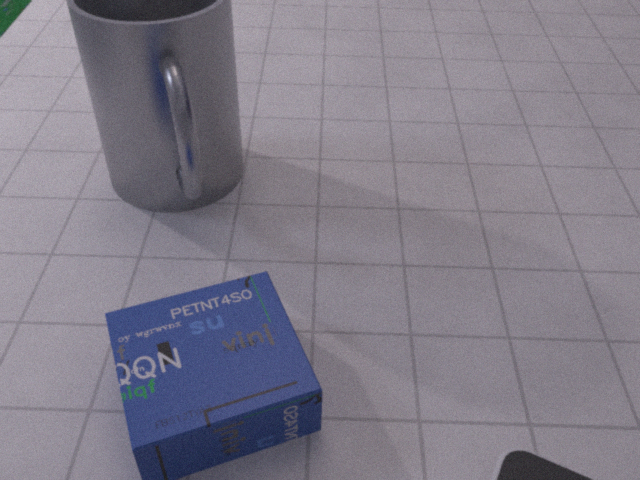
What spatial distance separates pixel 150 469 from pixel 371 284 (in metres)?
0.14

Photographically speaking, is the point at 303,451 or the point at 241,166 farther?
the point at 241,166

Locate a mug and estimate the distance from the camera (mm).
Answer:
(143, 103), 322 mm

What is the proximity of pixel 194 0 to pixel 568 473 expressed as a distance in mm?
297

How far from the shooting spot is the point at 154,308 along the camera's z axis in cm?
27.8

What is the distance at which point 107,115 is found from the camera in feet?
1.10

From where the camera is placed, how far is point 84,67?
329mm

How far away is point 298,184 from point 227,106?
6.7 cm

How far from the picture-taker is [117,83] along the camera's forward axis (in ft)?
1.04

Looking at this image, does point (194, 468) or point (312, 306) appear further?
point (312, 306)

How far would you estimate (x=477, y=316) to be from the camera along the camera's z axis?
1.042 feet

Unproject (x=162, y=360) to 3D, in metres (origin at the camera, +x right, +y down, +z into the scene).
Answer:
(-0.062, 0.048, 0.258)

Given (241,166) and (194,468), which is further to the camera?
(241,166)

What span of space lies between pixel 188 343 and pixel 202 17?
0.15 metres

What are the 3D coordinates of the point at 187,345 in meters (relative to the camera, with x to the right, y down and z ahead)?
(-0.053, 0.043, 0.264)

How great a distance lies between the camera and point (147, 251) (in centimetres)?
34.6

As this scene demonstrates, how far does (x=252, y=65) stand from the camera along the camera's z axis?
0.50m

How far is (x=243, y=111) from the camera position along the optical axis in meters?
0.45
